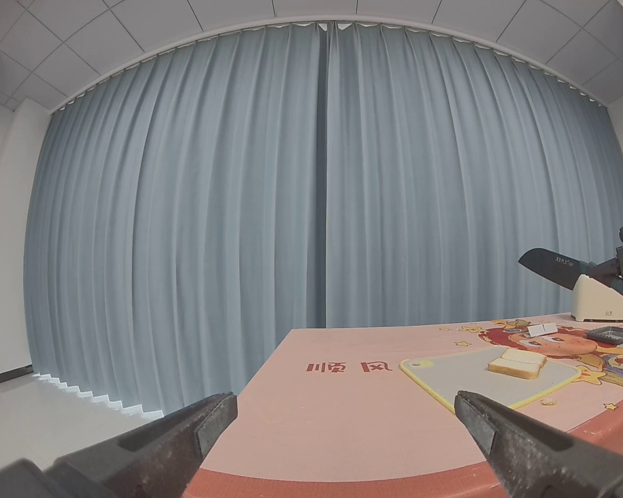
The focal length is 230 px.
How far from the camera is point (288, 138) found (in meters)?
1.302

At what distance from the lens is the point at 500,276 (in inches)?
43.21

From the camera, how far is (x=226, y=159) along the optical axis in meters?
1.335

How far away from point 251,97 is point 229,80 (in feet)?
0.879

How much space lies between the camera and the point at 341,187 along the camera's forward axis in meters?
1.236

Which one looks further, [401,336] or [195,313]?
[195,313]

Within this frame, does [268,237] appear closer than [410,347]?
No

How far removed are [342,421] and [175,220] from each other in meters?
1.421

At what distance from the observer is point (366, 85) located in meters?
1.323

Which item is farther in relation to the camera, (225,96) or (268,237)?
(225,96)

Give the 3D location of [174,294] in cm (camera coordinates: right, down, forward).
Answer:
(-79.1, 23.9, 123.7)

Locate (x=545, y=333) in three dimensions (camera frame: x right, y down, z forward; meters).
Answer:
(0.589, 0.193, 0.389)

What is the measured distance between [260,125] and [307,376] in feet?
4.647

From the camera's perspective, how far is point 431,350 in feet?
1.350

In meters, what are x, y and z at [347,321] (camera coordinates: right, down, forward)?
(0.184, 0.371, 1.151)

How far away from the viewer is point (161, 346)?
121.7 cm

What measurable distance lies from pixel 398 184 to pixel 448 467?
128.7cm

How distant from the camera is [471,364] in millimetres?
307

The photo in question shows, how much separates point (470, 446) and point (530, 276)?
60.05 inches

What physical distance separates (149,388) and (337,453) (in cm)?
166.2

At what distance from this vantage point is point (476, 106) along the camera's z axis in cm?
125.2

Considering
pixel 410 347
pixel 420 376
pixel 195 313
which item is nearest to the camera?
pixel 420 376

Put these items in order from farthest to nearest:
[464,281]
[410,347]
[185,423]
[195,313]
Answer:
[195,313] → [464,281] → [410,347] → [185,423]
